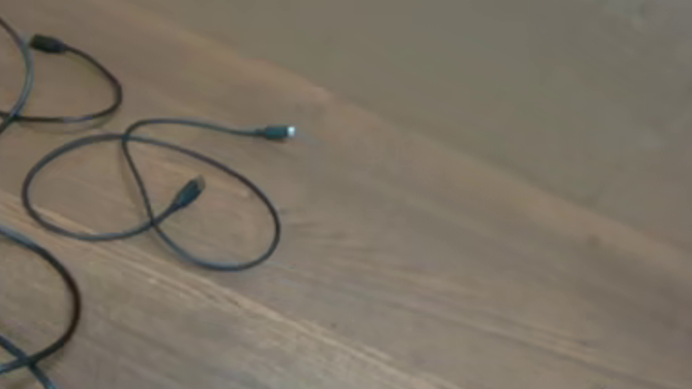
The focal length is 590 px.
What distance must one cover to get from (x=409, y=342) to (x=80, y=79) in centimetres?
41.8

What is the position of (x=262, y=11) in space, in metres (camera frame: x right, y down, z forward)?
(-0.104, -0.222, 0.734)

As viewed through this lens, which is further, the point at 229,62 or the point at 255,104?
the point at 229,62

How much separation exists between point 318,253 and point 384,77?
30.1cm

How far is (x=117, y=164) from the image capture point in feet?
1.72

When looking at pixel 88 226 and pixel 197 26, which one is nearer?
pixel 88 226

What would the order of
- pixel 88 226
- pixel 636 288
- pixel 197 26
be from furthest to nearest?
pixel 197 26
pixel 636 288
pixel 88 226

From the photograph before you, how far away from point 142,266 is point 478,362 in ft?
0.97

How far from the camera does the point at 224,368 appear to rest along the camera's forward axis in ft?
1.36

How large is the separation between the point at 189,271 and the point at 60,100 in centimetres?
23.3

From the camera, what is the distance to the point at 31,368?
358 mm

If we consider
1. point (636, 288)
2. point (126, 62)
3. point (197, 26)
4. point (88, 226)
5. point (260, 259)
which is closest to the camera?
point (88, 226)

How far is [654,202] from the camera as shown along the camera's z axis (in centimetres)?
78.2

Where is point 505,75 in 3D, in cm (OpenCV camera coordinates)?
(18.7, -13.9, 72.6)

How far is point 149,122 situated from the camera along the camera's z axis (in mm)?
584

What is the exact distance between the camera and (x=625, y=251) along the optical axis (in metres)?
0.74

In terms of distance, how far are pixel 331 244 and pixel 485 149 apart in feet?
1.04

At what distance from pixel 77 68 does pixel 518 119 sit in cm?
51.3

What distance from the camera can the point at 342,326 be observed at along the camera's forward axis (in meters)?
0.49

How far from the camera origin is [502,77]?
0.73 meters

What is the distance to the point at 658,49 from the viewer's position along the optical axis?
2.238ft

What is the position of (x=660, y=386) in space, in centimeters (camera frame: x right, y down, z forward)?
(30.4, 18.7, 58.3)

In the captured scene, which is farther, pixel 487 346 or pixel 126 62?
pixel 126 62
